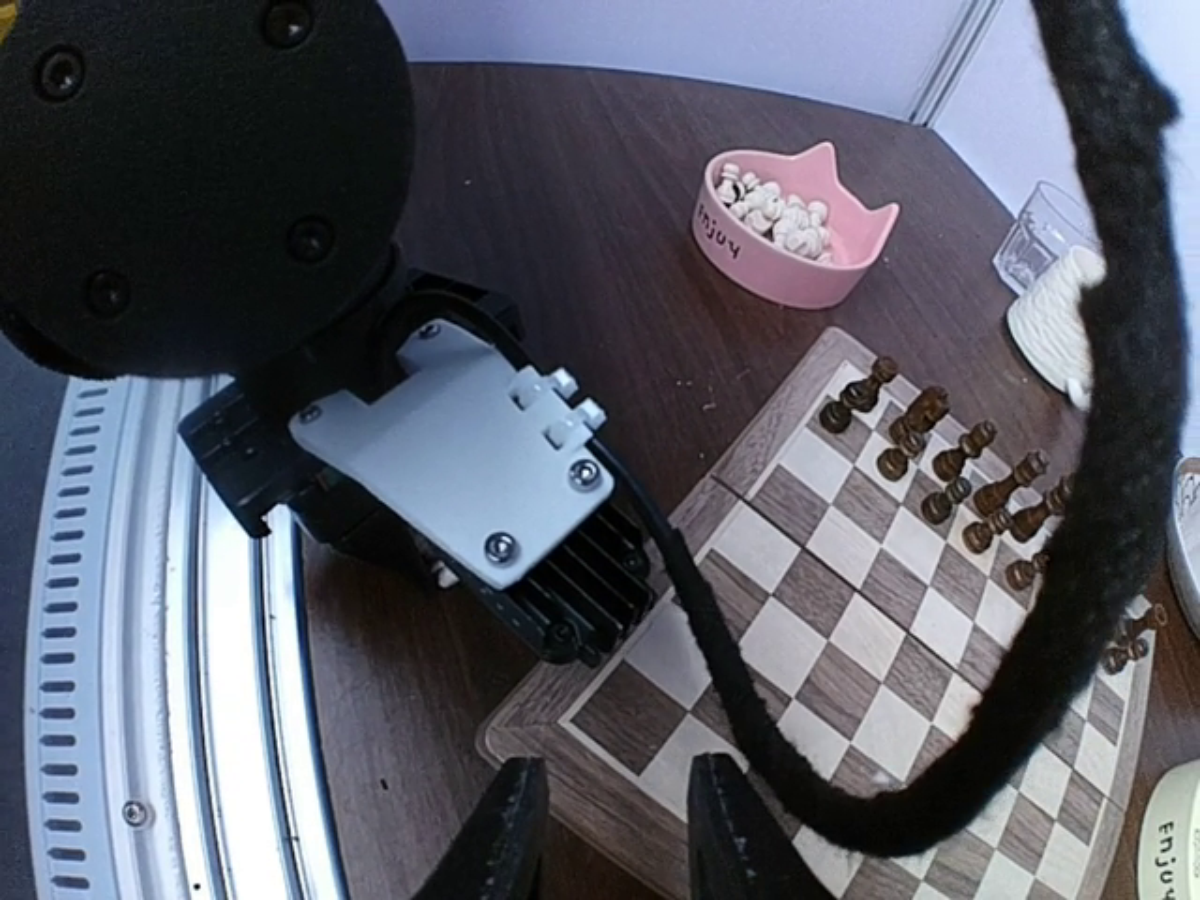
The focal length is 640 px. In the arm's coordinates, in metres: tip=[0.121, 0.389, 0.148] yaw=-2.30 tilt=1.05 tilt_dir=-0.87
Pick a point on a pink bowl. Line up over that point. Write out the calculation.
Pink bowl: pixel (780, 276)
Going straight down, the gripper lands at: (536, 817)
Offset right in the image ≈ 0.129 m
Offset up in the image ≈ 0.285 m
Image right, in the arm's axes = (cos(yaw), sin(yaw)) = (cos(-2.30), sin(-2.30)) = (-0.666, -0.746)
Image up, in the arm's axes = (-sin(yaw), cos(yaw)) = (0.746, -0.666)
Move = offset right × image right + offset up × image up = 0.129 × (-0.666, -0.746) + 0.285 × (0.746, -0.666) = (0.127, -0.286) m
Target = tip + move = (0.121, 0.389) + (0.127, -0.286) = (0.248, 0.103) m
Length of the move = √(0.127² + (-0.286)²) = 0.313 m
Lined up to begin with (within 0.02 m)? 0.313 ≥ 0.02, so no
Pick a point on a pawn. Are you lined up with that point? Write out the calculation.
Pawn: pixel (940, 505)
Going straight down, the gripper lands at: (536, 817)
Offset right in the image ≈ 0.183 m
Offset up in the image ≈ 0.127 m
Image right, in the arm's axes = (cos(yaw), sin(yaw)) = (cos(-2.30), sin(-2.30)) = (-0.666, -0.746)
Image up, in the arm's axes = (-sin(yaw), cos(yaw)) = (0.746, -0.666)
Move = offset right × image right + offset up × image up = 0.183 × (-0.666, -0.746) + 0.127 × (0.746, -0.666) = (-0.027, -0.221) m
Target = tip + move = (0.121, 0.389) + (-0.027, -0.221) = (0.094, 0.168) m
Length of the move = √((-0.027)² + (-0.221)²) = 0.223 m
Lined up (within 0.02 m)? 0.223 ≥ 0.02, so no
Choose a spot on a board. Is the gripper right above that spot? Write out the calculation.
Board: pixel (872, 627)
Going straight down, the gripper lands at: (536, 817)
Offset right in the image ≈ 0.136 m
Offset up in the image ≈ 0.070 m
Image right, in the arm's axes = (cos(yaw), sin(yaw)) = (cos(-2.30), sin(-2.30)) = (-0.666, -0.746)
Image up, in the arm's axes = (-sin(yaw), cos(yaw)) = (0.746, -0.666)
Move = offset right × image right + offset up × image up = 0.136 × (-0.666, -0.746) + 0.070 × (0.746, -0.666) = (-0.038, -0.148) m
Target = tip + move = (0.121, 0.389) + (-0.038, -0.148) = (0.083, 0.241) m
Length of the move = √((-0.038)² + (-0.148)²) = 0.153 m
Lined up (within 0.02 m)? 0.153 ≥ 0.02, so no
